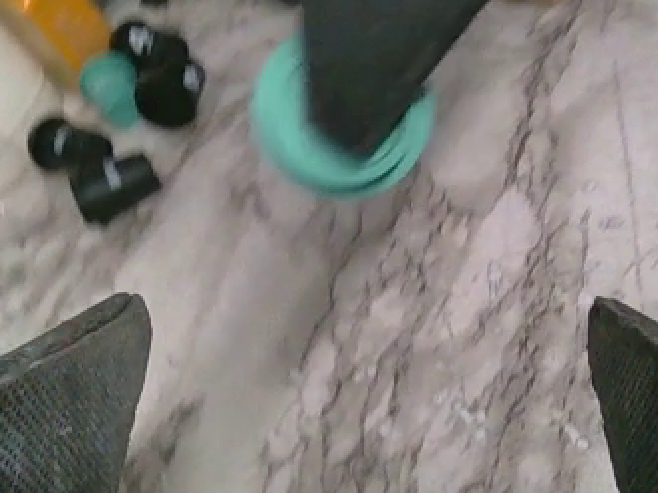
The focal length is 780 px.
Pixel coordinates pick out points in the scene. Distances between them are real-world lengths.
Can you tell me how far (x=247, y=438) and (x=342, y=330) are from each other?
0.189 ft

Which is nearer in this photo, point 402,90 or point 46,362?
point 46,362

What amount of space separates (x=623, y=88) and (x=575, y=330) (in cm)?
12.6

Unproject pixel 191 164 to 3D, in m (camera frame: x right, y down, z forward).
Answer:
(-0.076, -0.046, 0.440)

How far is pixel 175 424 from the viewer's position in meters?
0.337

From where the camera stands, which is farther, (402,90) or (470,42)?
(470,42)

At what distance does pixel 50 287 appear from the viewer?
16.79 inches

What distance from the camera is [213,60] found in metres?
0.495

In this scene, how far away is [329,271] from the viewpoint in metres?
0.351

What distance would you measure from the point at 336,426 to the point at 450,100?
17.3cm

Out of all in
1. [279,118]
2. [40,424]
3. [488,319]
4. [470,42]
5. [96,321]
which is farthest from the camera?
[470,42]

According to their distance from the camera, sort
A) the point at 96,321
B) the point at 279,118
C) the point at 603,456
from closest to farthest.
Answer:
the point at 96,321
the point at 279,118
the point at 603,456

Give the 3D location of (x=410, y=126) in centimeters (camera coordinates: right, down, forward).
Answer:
(1.7, -2.5, 16.2)

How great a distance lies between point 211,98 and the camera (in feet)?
1.543

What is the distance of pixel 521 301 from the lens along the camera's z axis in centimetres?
30.1

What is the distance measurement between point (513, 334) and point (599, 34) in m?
0.168

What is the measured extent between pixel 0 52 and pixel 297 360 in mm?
292

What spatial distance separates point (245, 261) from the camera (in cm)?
37.7

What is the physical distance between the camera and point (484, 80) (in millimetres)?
383

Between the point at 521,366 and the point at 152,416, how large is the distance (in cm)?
16.2

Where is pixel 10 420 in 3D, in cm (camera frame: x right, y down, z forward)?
(-3.9, 2.1, 9.8)

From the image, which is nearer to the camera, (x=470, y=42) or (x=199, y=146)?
(x=470, y=42)

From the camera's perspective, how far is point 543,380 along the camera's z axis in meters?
0.278
